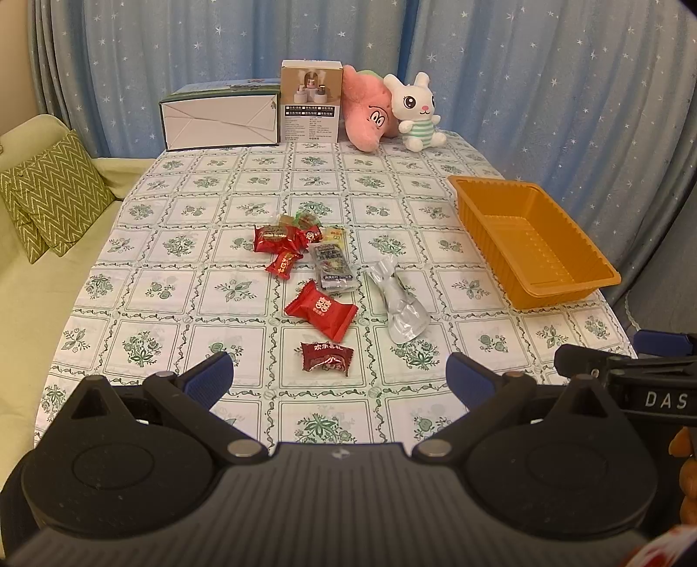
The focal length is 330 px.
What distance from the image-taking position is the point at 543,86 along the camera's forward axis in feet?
2.434

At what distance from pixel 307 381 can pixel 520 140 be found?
1.023m

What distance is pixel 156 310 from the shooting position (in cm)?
34.9

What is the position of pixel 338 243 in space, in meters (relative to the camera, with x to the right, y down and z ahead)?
(-0.002, -0.044, 0.443)

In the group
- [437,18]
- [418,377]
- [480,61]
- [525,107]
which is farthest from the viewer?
[525,107]

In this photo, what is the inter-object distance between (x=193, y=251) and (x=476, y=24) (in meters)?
0.934

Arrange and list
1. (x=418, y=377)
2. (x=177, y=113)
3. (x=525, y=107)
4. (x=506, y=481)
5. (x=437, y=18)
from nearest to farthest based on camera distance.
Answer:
(x=506, y=481), (x=418, y=377), (x=177, y=113), (x=437, y=18), (x=525, y=107)

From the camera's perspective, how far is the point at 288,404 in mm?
290

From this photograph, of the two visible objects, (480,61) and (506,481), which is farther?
(480,61)

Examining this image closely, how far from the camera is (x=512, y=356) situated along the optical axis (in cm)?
34.1

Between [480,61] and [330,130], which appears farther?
[480,61]

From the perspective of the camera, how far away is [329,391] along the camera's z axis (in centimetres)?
30.4

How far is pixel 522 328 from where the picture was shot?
37.3 cm

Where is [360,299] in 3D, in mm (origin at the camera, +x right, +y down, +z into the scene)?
(24, 29, 391)

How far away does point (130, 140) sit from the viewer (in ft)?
3.527

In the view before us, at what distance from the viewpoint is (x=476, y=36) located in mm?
692

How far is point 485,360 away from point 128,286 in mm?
456

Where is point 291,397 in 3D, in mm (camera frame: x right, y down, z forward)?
(-47, 117, 295)

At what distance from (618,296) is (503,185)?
44.30 inches

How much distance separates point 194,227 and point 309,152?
32.1 centimetres

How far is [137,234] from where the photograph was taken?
0.442 metres

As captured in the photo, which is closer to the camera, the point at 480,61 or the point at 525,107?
the point at 480,61

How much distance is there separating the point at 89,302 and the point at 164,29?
3.295 feet
